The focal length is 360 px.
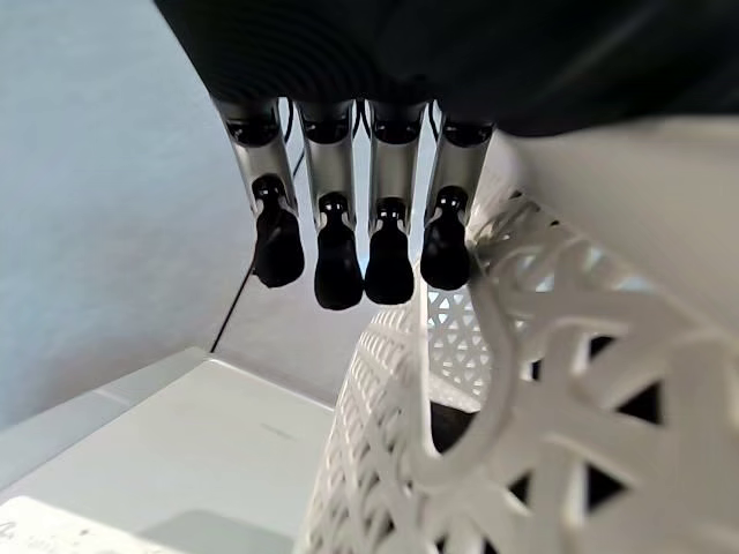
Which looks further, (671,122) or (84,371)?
(84,371)

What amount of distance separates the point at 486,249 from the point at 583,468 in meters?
0.068

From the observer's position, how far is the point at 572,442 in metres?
0.060

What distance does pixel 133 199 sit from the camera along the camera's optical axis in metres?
0.522

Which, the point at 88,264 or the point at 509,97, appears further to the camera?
the point at 88,264

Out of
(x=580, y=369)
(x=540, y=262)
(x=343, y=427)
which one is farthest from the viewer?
(x=343, y=427)

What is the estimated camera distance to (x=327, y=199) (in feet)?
0.375

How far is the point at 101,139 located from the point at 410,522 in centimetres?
65.1

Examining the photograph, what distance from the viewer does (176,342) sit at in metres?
0.531

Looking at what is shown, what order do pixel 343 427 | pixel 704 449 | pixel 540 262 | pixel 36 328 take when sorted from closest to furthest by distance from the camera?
pixel 704 449
pixel 540 262
pixel 343 427
pixel 36 328

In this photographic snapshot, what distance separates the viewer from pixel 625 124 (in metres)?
0.068

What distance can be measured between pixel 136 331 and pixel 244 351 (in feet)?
0.494

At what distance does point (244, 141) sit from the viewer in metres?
0.099

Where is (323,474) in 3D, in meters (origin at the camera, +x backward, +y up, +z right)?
(-0.132, -0.065, -0.020)

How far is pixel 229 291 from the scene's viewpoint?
1.796ft

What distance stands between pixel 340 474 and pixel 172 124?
58.9 centimetres

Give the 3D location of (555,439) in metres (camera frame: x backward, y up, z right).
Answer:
(-0.062, -0.024, 0.031)

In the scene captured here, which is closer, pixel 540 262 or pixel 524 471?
pixel 524 471

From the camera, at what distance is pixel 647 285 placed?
6.5 cm

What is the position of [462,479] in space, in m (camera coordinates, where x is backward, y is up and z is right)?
(-0.075, -0.038, 0.018)

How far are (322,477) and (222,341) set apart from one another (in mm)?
463

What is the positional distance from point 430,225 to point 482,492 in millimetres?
73

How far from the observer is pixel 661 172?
0.063m
